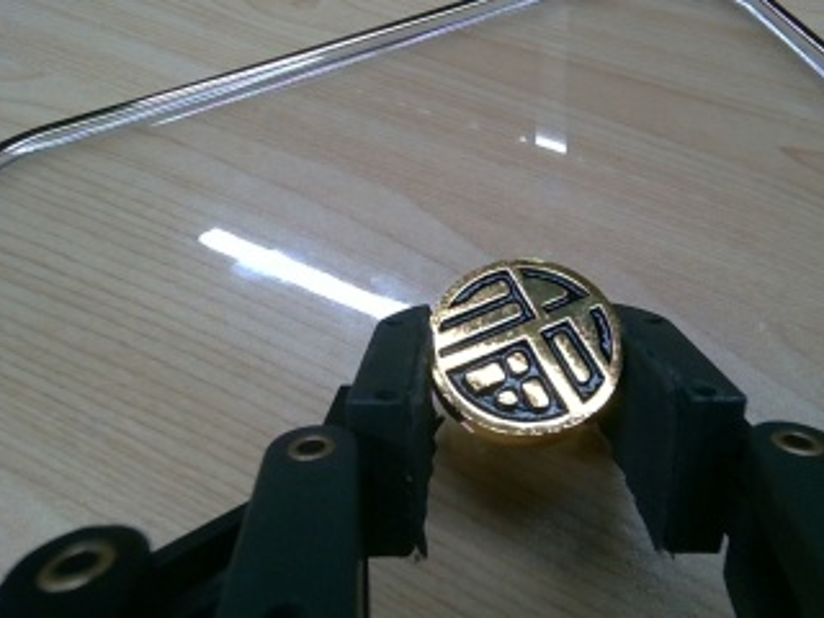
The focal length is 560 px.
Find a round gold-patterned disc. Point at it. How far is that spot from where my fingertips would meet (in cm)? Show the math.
Where the fingertips would meet: at (514, 341), depth ≈ 11.2 cm
Round gold-patterned disc: at (521, 323), depth ≈ 8.8 cm
Forward = object depth - fingertip depth = 8.8 - 11.2 = -2.4 cm
Right of the fingertips ≈ -0.1 cm
Down from the fingertips ≈ -0.4 cm
Total distance = sqrt(forward^2 + right^2 + down^2) = sqrt((-2.4)^2 + (-0.1)^2 + (-0.4)^2) = 2.4 cm
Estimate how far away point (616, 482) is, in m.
0.11
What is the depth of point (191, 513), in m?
0.11
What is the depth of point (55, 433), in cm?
11.7
